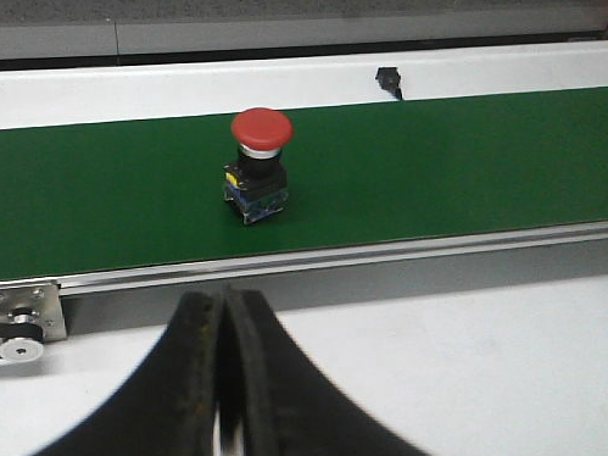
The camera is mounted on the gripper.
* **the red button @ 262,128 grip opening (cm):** 4
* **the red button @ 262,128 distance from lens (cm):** 37
